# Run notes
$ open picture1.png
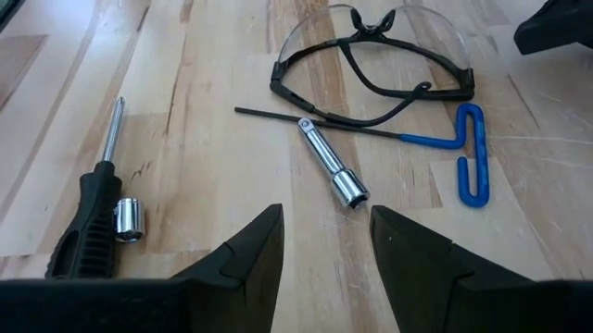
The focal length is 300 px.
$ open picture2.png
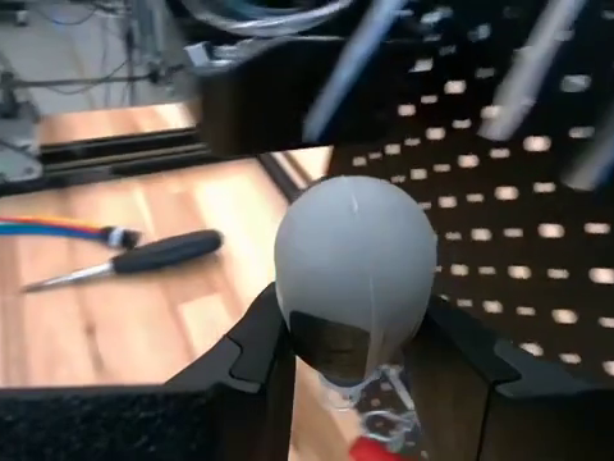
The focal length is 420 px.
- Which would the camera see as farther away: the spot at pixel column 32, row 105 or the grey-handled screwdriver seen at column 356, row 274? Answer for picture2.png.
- the spot at pixel column 32, row 105
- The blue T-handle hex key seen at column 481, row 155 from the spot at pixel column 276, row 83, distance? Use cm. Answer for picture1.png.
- 14.9 centimetres
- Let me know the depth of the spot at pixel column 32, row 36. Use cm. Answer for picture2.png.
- 262.3 centimetres
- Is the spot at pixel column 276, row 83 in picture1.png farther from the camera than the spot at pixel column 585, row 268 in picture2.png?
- yes
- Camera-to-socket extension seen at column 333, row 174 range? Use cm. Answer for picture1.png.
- 18.2 centimetres
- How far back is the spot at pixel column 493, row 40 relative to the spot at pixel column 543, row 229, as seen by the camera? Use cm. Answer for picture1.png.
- 8.5 centimetres
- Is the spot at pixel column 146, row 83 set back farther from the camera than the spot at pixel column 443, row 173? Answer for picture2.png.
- yes
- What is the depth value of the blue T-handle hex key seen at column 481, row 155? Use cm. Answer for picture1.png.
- 18.7 centimetres
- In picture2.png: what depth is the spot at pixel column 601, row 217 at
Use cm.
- 14.9 centimetres
